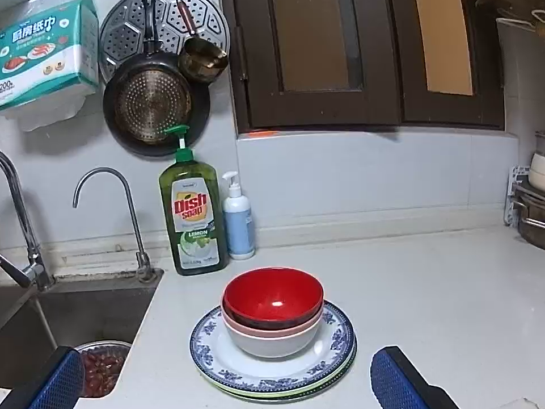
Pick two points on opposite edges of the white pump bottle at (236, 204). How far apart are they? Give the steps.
Real size ≈ 17.4 cm
Edges: (232, 172), (244, 259)
Apparent size = √((244 − 232)² + (259 − 172)²) = 88 px
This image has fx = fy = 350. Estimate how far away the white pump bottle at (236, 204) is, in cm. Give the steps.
Distance = focal length × real size ÷ apparent size = 350 × 17.4 ÷ 88 = 69.2 cm
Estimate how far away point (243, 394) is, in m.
0.35
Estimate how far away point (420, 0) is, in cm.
58.2
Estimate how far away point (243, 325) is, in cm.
37.2
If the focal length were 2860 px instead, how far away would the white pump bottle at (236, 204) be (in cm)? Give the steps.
Distance = focal length × real size ÷ apparent size = 2860 × 17.4 ÷ 88 = 565.5 cm
